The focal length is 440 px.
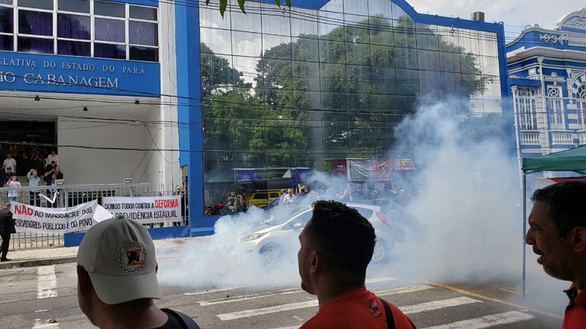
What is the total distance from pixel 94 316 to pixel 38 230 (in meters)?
14.5

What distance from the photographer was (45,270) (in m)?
11.7

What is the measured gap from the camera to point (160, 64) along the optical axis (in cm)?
2147

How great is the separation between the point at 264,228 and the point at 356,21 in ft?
61.6

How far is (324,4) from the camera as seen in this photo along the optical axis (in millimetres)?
24797

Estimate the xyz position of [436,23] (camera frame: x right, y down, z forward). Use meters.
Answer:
(9.01, -8.88, 27.56)

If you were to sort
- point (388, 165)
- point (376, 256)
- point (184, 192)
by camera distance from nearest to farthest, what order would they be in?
point (376, 256) → point (184, 192) → point (388, 165)

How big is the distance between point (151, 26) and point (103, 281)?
2265cm

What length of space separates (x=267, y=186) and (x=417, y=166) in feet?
25.9

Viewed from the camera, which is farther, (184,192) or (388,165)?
(388,165)

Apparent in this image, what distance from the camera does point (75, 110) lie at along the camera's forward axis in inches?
861

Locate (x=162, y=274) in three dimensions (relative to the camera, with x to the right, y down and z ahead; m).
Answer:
(-2.91, 2.45, 9.80)

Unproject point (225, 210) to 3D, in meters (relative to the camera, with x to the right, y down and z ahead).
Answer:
(-3.21, 2.22, 21.05)

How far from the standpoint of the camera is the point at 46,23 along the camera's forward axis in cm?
1981

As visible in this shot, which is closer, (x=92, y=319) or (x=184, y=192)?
(x=92, y=319)

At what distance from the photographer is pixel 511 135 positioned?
27016 millimetres

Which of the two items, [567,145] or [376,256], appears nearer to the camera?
[376,256]

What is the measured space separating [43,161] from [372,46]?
19.0 meters

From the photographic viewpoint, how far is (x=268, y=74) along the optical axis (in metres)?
23.1

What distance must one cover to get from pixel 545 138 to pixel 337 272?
92.7ft

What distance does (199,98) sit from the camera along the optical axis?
68.9ft

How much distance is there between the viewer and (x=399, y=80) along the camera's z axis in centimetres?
2625

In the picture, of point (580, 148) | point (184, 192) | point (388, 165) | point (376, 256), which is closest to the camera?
point (580, 148)
